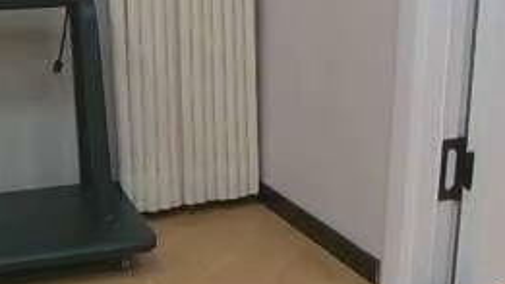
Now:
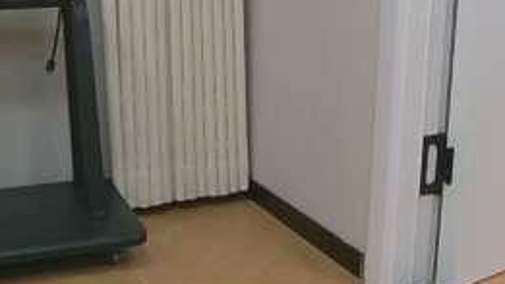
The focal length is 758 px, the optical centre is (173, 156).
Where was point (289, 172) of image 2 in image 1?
[302, 175]
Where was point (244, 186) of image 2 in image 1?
[255, 189]
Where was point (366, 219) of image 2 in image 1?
[383, 224]
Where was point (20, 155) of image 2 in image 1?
[26, 158]
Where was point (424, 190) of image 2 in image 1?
[443, 195]
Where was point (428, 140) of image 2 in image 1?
[447, 143]
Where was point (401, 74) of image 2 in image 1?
[420, 76]
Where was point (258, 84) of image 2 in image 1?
[269, 85]
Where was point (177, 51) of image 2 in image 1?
[186, 51]
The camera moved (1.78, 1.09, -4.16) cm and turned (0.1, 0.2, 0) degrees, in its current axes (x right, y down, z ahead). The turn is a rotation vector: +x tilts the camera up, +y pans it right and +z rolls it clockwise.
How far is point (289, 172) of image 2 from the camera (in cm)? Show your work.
In image 1: (302, 175)
Lens distortion: small
Without the rotation = (302, 175) rotated by (-0.1, -0.2, 0) degrees = (299, 176)
Parallax in x = 299 - 289 = 10 px
Pixels from centre = 299 - 173 = 126 px
Depth = (focal length * move right - pixels from centre * move ahead) / parallax = (758 * 1.78 - 126 * (-4.16)) / 10 = (1349.24 - (-524.16)) / 10 = 1873.4 / 10 = 187.3 cm
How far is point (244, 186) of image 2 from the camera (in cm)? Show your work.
In image 1: (255, 189)
Lens distortion: small
Without the rotation = (255, 189) rotated by (-0.1, -0.2, 0) degrees = (252, 190)
Parallax in x = 252 - 244 = 8 px, too small to triangulate
Depth: about 208.3 cm
